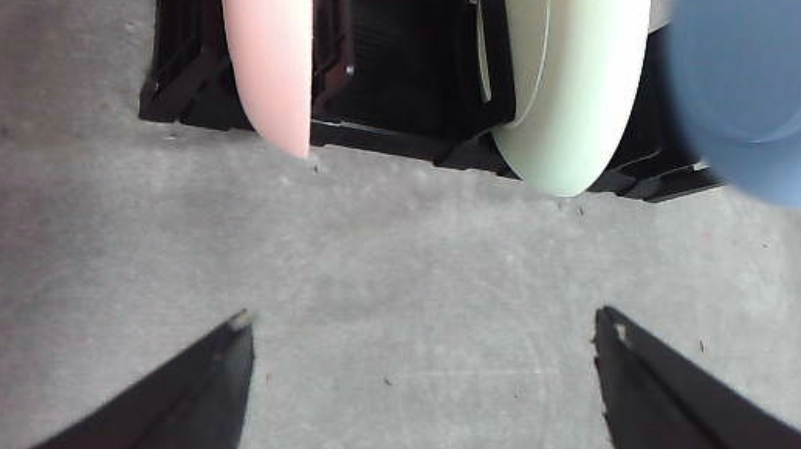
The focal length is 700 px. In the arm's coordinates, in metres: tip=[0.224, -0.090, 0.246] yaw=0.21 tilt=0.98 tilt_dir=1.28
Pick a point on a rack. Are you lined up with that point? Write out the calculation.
Rack: pixel (385, 71)
Where the gripper would land if lowered vertically: (106, 435)
Offset right in the picture ~ 0.114 m
Offset up in the picture ~ 0.209 m
Picture right, in the arm's axes = (cos(yaw), sin(yaw)) = (cos(0.21), sin(0.21)) = (0.978, 0.208)
Picture up, in the arm's axes = (-sin(yaw), cos(yaw)) = (-0.208, 0.978)
Move = offset right * picture right + offset up * picture up = 0.114 * (0.978, 0.208) + 0.209 * (-0.208, 0.978) = (0.068, 0.228) m
New position = tip + move = (0.224, -0.090) + (0.068, 0.228) = (0.292, 0.138) m
Length of the move = sqrt(0.068**2 + 0.228**2) = 0.238 m
Lined up (within 0.02 m)? 0.238 >= 0.02, so no
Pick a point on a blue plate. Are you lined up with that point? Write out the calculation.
Blue plate: pixel (795, 33)
Where the gripper would land if lowered vertically: (106, 435)
Offset right in the picture ~ 0.239 m
Offset up in the picture ~ 0.181 m
Picture right, in the arm's axes = (cos(yaw), sin(yaw)) = (cos(0.21), sin(0.21)) = (0.978, 0.208)
Picture up, in the arm's axes = (-sin(yaw), cos(yaw)) = (-0.208, 0.978)
Move = offset right * picture right + offset up * picture up = 0.239 * (0.978, 0.208) + 0.181 * (-0.208, 0.978) = (0.196, 0.227) m
New position = tip + move = (0.224, -0.090) + (0.196, 0.227) = (0.420, 0.137) m
Length of the move = sqrt(0.196**2 + 0.227**2) = 0.300 m
Lined up (within 0.02 m)? 0.300 >= 0.02, so no
